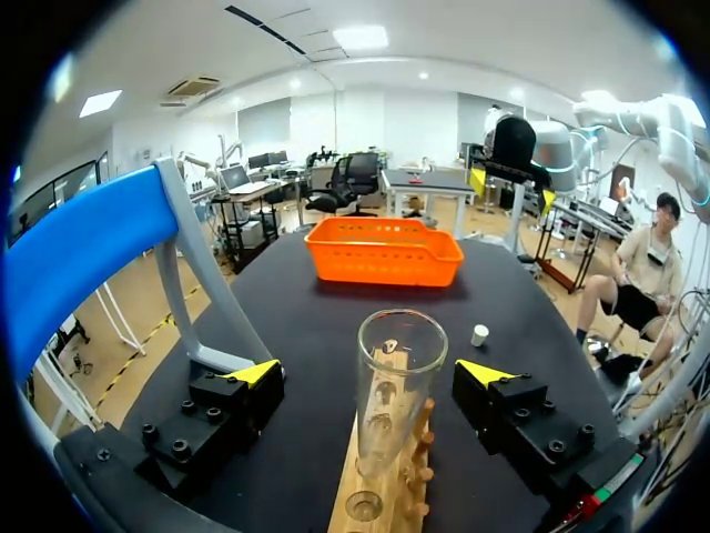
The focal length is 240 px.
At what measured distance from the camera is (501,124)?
253mm

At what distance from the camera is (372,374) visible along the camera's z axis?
79 mm

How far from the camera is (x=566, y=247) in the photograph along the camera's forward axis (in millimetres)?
2634

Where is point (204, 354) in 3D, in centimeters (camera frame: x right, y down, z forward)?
(-23.2, 11.1, 26.8)

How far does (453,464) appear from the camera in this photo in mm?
166

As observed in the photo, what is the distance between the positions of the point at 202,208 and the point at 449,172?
17.255ft

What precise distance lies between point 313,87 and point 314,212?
2.997 meters

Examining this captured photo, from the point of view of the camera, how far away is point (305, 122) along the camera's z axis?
4.466m

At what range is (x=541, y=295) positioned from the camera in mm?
403

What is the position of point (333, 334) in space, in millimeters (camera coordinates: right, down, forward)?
(-48, 84, 337)

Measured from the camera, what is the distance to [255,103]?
4083 millimetres

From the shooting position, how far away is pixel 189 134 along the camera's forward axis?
3255 mm

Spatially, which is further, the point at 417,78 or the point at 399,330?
the point at 417,78

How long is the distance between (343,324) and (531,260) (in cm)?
236.8

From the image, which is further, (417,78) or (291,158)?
(291,158)

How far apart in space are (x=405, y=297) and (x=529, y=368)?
0.245 m

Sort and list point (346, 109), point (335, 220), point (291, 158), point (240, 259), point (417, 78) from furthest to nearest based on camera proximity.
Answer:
1. point (291, 158)
2. point (346, 109)
3. point (417, 78)
4. point (240, 259)
5. point (335, 220)

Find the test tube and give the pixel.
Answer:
[394,383]
